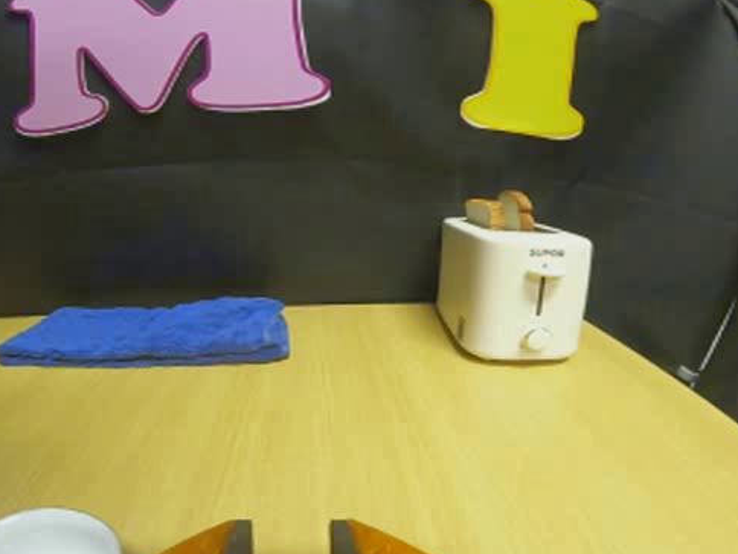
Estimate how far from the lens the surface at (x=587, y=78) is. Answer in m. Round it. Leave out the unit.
0.57
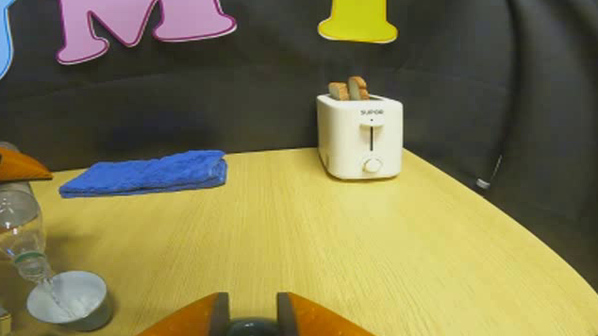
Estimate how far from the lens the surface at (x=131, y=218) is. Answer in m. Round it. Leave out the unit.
0.43
